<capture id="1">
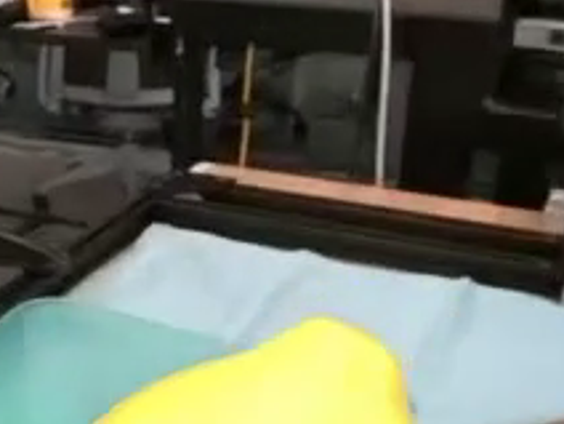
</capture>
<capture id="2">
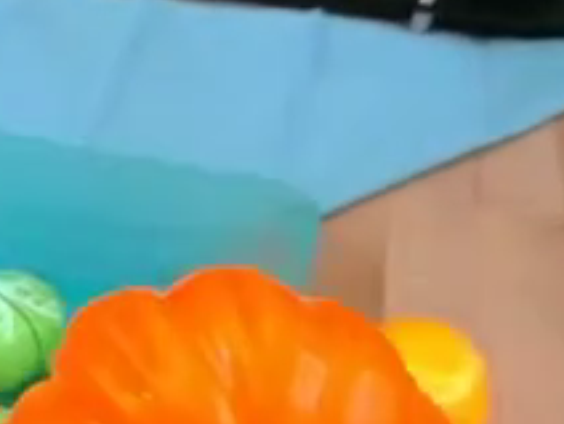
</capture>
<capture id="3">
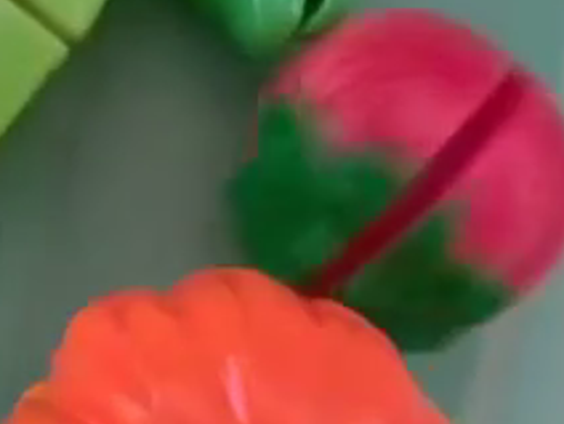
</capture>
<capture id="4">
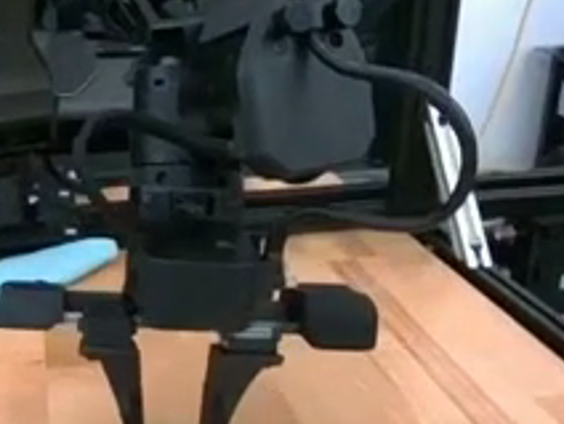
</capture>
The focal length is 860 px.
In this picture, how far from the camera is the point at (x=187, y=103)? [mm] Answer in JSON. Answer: {"value_mm": 405}
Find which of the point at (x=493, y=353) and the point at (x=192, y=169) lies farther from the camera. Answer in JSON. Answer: {"value": "point at (x=493, y=353)"}
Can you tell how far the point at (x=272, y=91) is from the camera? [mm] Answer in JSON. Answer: {"value_mm": 361}
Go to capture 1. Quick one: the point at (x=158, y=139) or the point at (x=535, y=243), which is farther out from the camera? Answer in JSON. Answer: {"value": "point at (x=158, y=139)"}
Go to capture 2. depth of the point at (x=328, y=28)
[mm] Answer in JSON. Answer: {"value_mm": 586}
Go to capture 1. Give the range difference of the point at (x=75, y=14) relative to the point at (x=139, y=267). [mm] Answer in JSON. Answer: {"value_mm": 1457}
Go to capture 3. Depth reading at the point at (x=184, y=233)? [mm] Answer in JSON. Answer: {"value_mm": 138}
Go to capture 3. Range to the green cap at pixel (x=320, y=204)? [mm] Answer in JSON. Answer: {"value_mm": 113}
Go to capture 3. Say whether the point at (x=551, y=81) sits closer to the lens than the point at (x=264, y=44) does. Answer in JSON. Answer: {"value": false}
